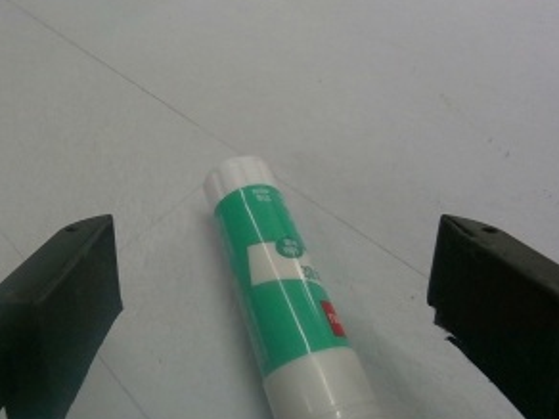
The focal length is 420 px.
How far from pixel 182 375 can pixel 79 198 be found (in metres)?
0.087

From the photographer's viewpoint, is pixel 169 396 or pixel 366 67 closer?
pixel 169 396

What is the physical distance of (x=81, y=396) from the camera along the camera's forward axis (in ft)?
0.396

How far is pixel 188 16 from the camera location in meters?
0.247

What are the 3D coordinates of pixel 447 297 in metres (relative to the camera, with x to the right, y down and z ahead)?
(0.036, 0.019, 0.094)

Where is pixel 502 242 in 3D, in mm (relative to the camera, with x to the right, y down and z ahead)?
(43, 6, 84)

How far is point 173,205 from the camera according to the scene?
163 millimetres

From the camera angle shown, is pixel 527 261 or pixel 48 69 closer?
pixel 527 261

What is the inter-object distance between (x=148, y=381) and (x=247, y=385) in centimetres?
3.1

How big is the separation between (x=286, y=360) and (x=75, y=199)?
0.368 ft

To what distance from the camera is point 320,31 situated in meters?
0.234

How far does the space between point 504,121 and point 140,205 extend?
0.161m

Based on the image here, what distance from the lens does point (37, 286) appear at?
0.209ft

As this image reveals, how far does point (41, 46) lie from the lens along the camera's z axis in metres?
0.230

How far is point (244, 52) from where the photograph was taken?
224 mm

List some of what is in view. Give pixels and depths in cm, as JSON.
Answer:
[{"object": "white cap", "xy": [242, 178], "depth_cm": 13.8}]

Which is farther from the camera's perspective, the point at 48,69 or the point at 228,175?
the point at 48,69

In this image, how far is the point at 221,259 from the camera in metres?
0.150
